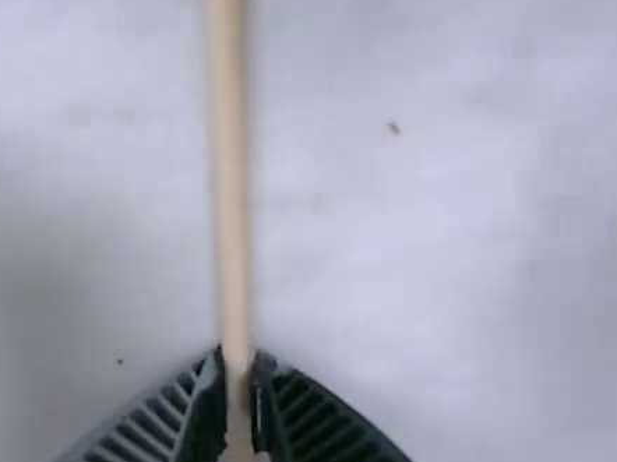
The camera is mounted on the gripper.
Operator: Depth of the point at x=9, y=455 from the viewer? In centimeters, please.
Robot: 13.8 cm
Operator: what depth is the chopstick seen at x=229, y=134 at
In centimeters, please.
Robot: 10.9 cm
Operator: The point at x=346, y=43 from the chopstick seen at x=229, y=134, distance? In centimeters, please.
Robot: 2.4 cm
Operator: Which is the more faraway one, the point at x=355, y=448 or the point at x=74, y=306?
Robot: the point at x=74, y=306
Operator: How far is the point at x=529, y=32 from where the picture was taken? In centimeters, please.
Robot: 10.5 cm
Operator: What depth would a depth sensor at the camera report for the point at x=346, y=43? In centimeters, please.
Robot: 10.3 cm
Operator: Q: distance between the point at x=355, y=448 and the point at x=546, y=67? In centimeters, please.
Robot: 6.9 cm
